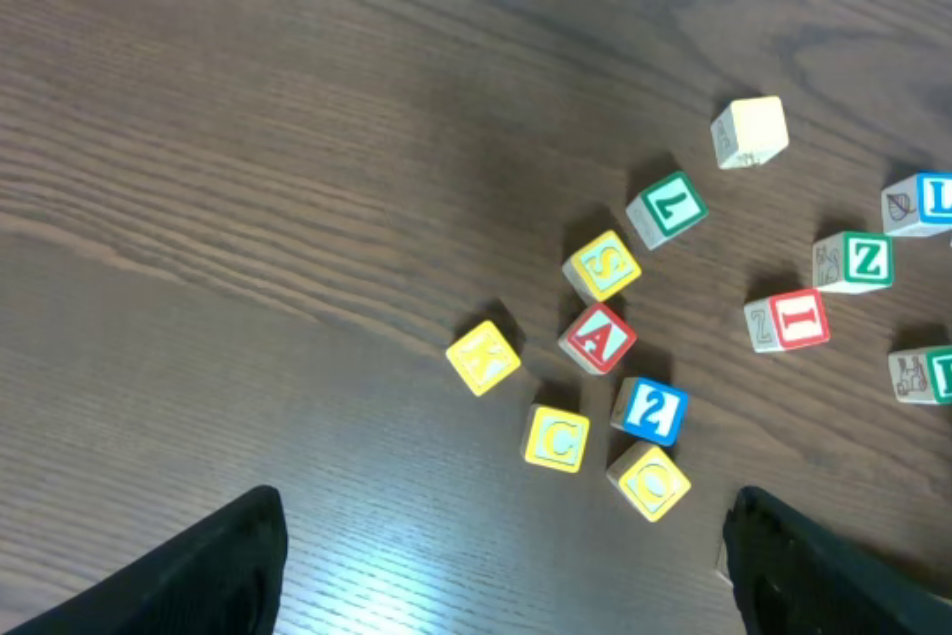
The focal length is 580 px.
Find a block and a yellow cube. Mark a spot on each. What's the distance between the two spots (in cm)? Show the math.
Block: at (750, 126), depth ≈ 32.6 cm
Yellow cube: at (483, 358), depth ≈ 30.5 cm
Difference across the image ≈ 20.1 cm
Depth difference = 32.6 - 30.5 = 2.1 cm
Distance = √(difference across the image² + depth difference²) = √(20.1² + 2.1²) = 20.2 cm
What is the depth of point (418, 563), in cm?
32.2
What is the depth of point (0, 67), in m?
0.338
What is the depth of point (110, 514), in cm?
31.5
